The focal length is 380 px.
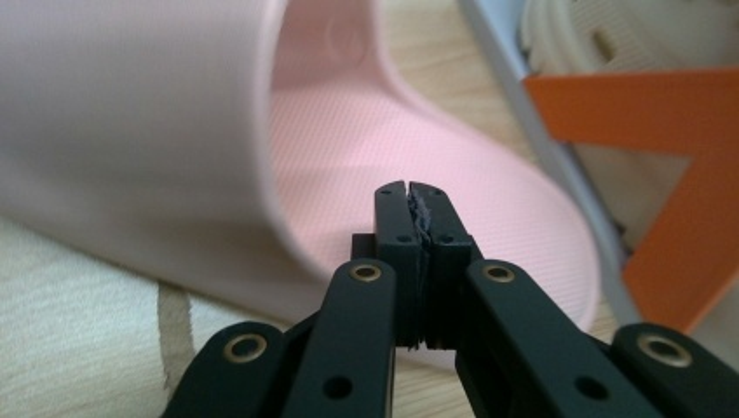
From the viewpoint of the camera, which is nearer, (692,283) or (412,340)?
(412,340)

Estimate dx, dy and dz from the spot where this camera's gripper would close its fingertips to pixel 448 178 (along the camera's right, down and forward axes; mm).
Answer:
(19, -13, 29)

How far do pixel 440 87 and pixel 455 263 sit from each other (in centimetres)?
13.5

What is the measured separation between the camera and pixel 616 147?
16.1 centimetres

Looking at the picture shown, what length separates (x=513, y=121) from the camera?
0.665ft

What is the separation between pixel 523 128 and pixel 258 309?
163mm

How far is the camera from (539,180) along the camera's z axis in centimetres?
15.5

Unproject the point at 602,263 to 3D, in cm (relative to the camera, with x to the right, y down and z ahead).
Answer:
(11.0, 2.6, 17.8)

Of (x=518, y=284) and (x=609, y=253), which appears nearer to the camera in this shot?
(x=518, y=284)

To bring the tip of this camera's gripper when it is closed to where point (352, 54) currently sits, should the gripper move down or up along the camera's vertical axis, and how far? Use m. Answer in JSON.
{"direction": "up", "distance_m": 0.056}

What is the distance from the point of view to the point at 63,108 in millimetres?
76

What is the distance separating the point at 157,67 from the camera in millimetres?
72

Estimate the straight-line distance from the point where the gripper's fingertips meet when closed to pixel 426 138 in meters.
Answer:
0.049

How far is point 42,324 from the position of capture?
4.13 inches

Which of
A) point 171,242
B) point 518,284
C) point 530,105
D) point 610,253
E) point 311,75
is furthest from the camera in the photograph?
point 530,105

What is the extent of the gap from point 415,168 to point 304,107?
0.047m

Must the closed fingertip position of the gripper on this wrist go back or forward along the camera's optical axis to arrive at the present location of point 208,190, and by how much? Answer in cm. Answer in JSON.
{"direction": "back", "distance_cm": 2.8}

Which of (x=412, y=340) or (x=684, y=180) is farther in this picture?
(x=684, y=180)

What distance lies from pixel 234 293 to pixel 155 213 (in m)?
0.037

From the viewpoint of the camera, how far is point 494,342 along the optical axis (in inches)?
2.44

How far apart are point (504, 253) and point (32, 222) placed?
5.57 inches

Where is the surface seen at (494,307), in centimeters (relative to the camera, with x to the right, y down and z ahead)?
(2.1, 1.7, 6.4)

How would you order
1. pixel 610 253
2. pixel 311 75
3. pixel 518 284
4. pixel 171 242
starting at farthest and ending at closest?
pixel 610 253 → pixel 311 75 → pixel 171 242 → pixel 518 284

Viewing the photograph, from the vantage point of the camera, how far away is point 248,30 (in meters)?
0.070

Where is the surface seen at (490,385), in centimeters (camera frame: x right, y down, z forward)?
(2.2, 3.2, 6.8)

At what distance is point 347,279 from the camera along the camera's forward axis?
0.238ft

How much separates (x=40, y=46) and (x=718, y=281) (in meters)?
0.211
